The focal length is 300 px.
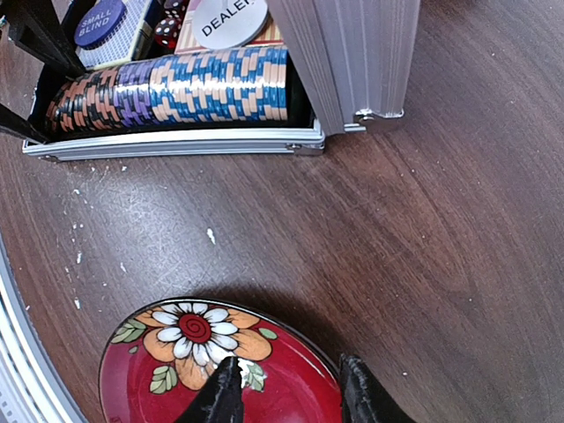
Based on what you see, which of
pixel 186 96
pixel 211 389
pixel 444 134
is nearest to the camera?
pixel 211 389

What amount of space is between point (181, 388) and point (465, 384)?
0.170 metres

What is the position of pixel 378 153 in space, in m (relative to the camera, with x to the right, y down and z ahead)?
(0.050, -0.031, 0.157)

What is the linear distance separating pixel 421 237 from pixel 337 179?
56mm

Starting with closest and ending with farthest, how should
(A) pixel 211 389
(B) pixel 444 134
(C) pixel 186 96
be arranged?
(A) pixel 211 389 → (C) pixel 186 96 → (B) pixel 444 134

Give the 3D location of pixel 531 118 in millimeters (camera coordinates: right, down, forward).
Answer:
(165, -61, 147)

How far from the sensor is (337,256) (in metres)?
0.153

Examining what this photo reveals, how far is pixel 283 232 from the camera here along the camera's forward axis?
6.22 inches

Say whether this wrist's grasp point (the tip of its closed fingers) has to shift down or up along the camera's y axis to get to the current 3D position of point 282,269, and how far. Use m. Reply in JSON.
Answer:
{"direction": "up", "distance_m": 0.023}

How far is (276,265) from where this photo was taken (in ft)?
0.513

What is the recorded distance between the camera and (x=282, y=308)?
0.153 meters

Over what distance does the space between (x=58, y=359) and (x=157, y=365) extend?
105mm

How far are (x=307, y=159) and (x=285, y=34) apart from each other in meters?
0.102

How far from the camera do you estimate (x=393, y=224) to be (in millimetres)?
152

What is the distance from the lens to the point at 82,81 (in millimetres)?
137

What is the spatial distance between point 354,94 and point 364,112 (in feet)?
0.040

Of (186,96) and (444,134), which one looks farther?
(444,134)

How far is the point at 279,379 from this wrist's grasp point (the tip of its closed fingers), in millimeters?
61

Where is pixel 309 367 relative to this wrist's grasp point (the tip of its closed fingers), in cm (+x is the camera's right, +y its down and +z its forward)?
(1.0, 2.4, 4.2)

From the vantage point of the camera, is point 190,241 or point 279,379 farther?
point 190,241

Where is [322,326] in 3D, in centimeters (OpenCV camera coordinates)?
(1.9, 6.2, 15.0)

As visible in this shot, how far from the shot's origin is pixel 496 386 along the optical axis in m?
0.132

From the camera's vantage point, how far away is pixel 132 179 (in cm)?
17.2

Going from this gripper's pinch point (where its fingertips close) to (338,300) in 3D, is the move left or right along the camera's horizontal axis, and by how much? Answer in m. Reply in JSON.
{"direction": "right", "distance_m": 0.026}

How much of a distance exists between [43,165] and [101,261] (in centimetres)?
10.4

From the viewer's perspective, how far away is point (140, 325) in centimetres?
14.4
